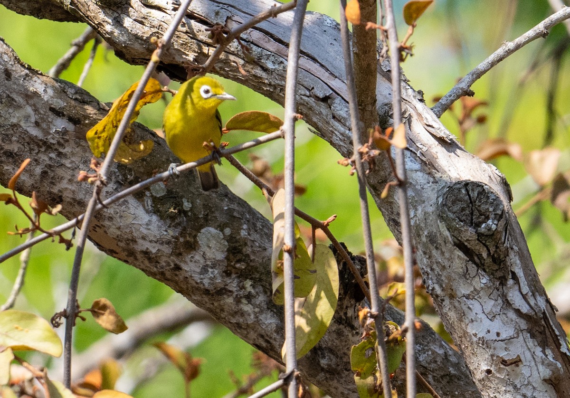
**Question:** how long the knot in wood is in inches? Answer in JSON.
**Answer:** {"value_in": 3.3}

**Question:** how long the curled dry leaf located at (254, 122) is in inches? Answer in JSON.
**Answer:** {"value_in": 1.8}

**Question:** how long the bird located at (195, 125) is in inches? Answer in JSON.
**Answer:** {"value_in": 4.3}

